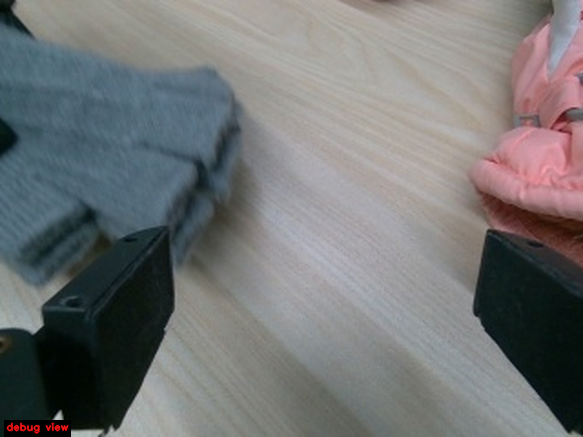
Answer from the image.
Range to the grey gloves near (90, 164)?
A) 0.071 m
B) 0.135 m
B) 0.135 m
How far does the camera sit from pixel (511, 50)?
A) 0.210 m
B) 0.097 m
A) 0.210 m
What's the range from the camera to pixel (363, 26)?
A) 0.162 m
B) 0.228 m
B) 0.228 m
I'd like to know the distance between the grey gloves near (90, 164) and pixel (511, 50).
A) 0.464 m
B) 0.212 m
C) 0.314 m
B) 0.212 m
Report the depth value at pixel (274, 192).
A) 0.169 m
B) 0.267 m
A) 0.169 m
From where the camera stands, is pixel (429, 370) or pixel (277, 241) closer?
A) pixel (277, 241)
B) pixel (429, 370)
B) pixel (429, 370)
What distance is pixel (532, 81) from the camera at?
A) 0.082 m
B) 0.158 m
B) 0.158 m
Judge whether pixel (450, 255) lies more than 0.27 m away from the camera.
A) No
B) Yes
A) No
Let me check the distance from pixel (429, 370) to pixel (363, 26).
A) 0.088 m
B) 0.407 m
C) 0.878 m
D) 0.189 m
D) 0.189 m
